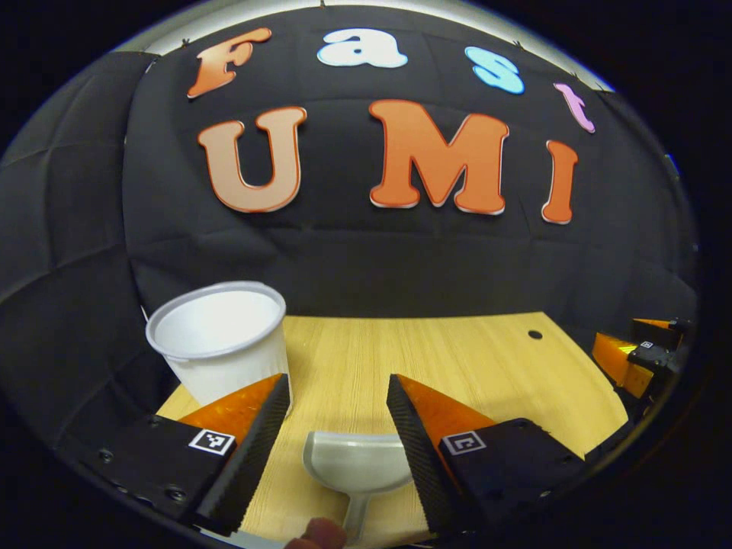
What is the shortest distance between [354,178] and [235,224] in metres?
0.270

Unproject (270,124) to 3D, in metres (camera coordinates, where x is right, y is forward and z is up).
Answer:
(-0.164, 0.344, 0.317)

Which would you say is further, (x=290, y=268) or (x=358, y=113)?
(x=290, y=268)

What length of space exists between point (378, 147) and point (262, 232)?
0.302 metres

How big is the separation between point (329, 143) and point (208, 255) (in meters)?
0.389

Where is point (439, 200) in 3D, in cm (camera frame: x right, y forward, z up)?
(14.6, 44.1, 16.1)

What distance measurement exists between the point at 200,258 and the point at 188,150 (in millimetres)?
295

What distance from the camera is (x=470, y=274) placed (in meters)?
0.545

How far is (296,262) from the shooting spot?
0.508m

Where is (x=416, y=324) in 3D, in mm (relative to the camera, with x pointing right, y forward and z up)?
(133, 606, -144)

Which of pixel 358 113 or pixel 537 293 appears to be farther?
pixel 537 293

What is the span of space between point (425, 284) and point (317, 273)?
9.71 inches

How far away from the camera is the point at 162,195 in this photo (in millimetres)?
388

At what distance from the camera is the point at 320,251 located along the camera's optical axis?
497 mm

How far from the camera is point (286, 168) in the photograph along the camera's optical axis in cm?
39.4

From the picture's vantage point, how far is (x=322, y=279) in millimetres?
532

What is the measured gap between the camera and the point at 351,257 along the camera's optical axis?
1.669 feet

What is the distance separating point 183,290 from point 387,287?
1.749ft

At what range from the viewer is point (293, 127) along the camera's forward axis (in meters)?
0.353

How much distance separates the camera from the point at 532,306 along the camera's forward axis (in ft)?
2.011
